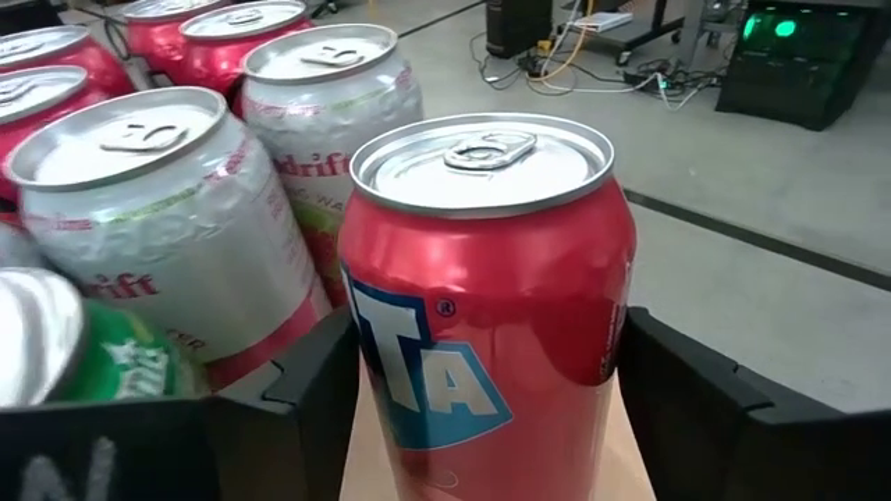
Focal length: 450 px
How far away does the red can at <486, 301> sit from the point where this was shot? (Unit: meters) No need to be exact. Just the number.
0.08
Estimate the vertical offset, in the gripper's own frame, from the end-effector axis to the red can at <486, 301>. (Unit: meters) No need to be exact. Just the number. Count up as positive.
0.02
